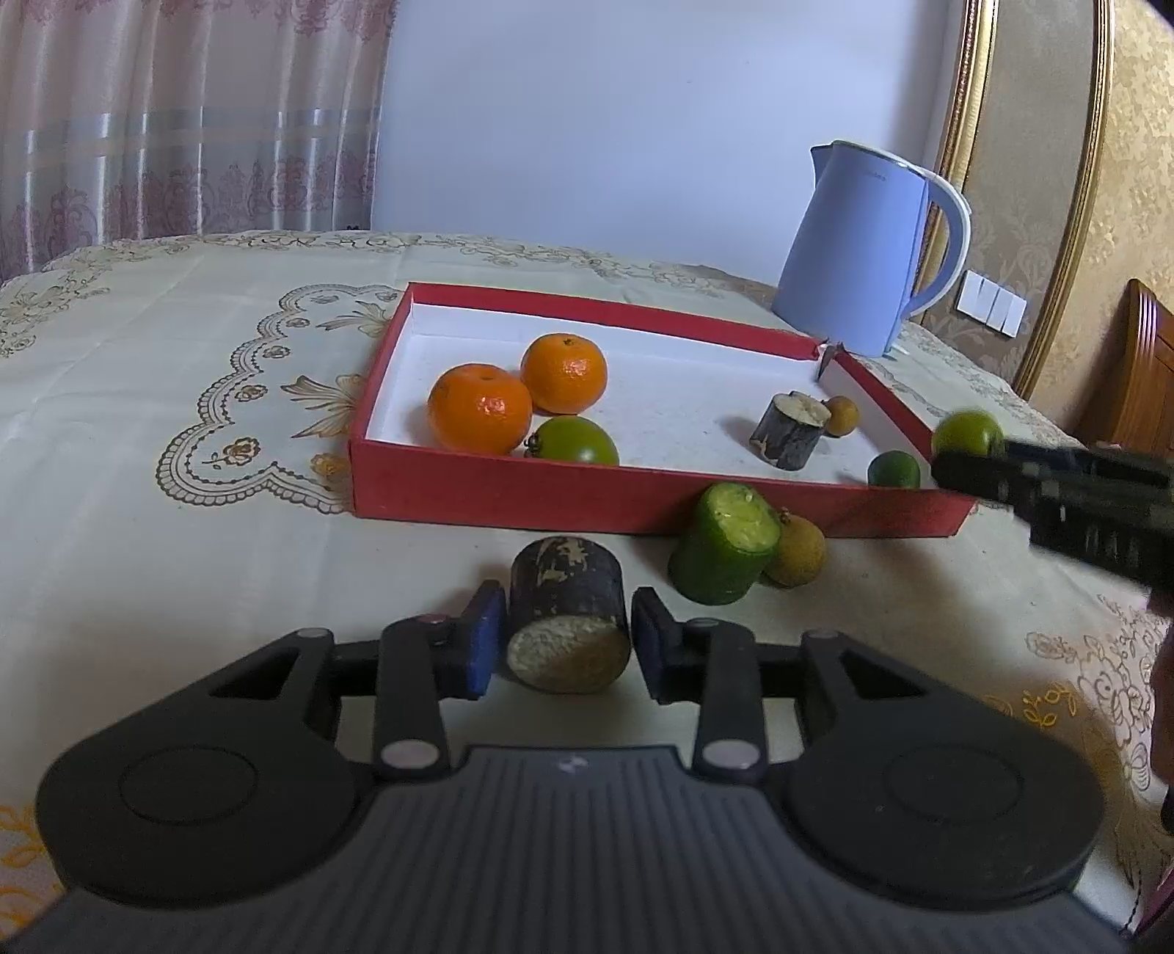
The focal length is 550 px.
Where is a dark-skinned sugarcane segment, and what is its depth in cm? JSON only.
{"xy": [569, 613], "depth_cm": 12.8}
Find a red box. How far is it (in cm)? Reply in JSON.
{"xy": [514, 492], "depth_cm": 19.0}
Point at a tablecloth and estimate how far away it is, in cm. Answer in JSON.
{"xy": [184, 412], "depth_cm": 21.9}
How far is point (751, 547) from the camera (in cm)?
17.7
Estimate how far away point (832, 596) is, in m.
0.203
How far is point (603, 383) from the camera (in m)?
0.271
